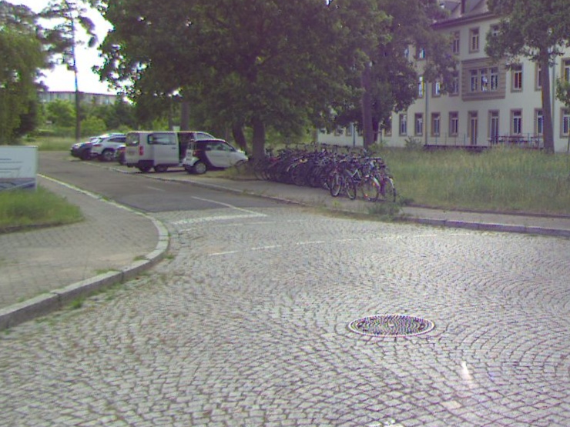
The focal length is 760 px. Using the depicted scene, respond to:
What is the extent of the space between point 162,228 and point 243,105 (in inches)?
622

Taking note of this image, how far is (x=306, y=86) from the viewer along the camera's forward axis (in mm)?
30811

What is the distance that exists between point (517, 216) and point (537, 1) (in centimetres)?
448

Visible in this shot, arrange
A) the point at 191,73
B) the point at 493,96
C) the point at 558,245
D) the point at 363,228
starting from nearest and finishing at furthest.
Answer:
the point at 558,245 → the point at 363,228 → the point at 191,73 → the point at 493,96

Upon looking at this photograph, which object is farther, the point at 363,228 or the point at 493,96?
the point at 493,96

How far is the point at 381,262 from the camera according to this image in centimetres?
919

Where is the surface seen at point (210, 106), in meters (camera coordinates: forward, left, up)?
(29.07, 2.64, 3.81)

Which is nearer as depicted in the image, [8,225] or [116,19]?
[8,225]

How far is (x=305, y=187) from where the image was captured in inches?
893

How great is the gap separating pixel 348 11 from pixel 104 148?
1065 inches

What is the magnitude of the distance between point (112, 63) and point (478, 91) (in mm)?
28379

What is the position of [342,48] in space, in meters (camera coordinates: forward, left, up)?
(28.38, -2.10, 5.95)

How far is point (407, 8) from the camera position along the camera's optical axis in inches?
2332

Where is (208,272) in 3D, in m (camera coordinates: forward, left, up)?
(9.50, 0.86, -0.66)

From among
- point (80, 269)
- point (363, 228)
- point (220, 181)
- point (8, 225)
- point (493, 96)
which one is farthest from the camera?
point (493, 96)

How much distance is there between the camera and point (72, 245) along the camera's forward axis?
38.6 ft

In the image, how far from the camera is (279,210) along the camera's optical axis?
16063 millimetres

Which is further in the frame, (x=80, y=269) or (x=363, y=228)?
(x=363, y=228)

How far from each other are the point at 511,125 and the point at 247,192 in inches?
1670

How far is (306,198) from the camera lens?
767 inches

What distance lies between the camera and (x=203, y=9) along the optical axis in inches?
1092

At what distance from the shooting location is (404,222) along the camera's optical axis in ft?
45.5

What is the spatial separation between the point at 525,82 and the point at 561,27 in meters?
45.3
